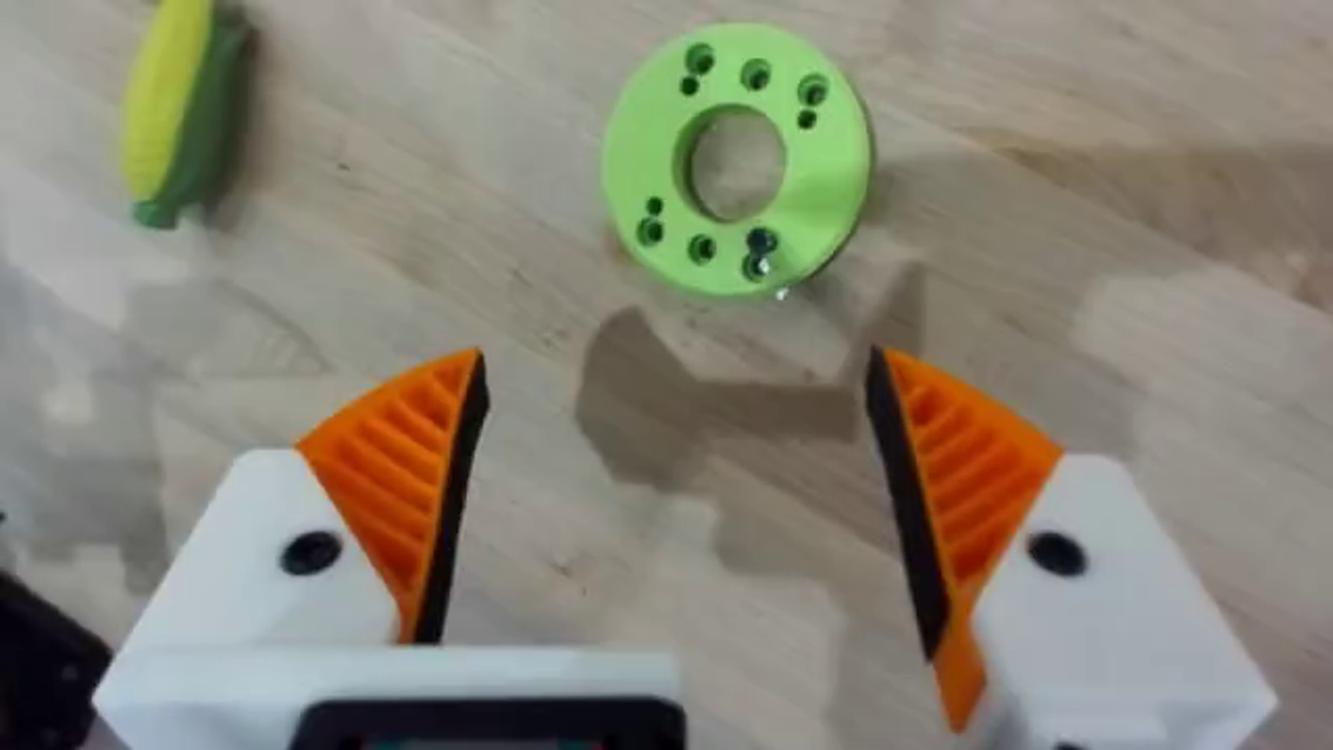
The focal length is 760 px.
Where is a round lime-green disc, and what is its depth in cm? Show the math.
Position in the image: (738, 65)
Opposite edges: (602, 160), (871, 160)
Size in the image = 871 - 602 = 269 px
Real size ~ 9.0 cm
Depth = focal length * real size / size in the image = 760 * 9.0 / 269 = 25.4 cm
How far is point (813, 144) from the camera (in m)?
0.247
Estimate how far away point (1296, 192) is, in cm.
23.7
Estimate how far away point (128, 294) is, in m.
0.339
